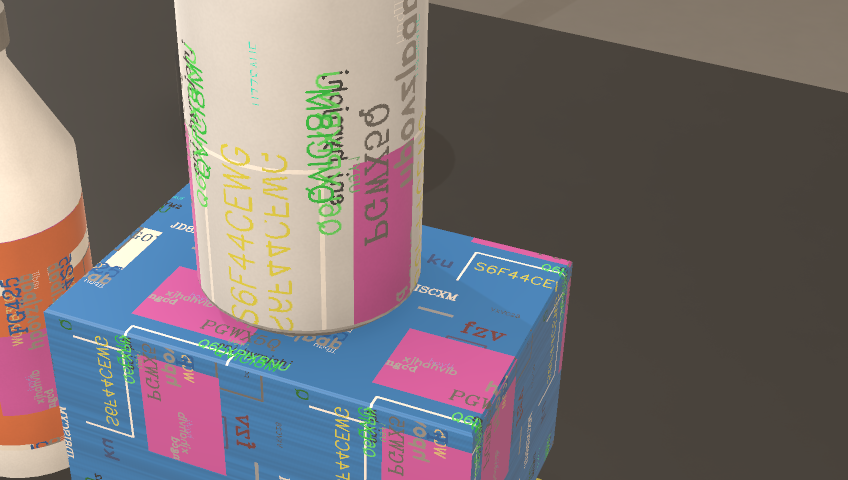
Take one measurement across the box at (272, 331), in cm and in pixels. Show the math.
True size ≈ 15.7 cm
Endpoints: (47, 331), (565, 331)
Apparent size = 565 - 47 = 518 px
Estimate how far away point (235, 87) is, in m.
0.319
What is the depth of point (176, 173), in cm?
73.9
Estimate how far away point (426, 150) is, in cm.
76.9
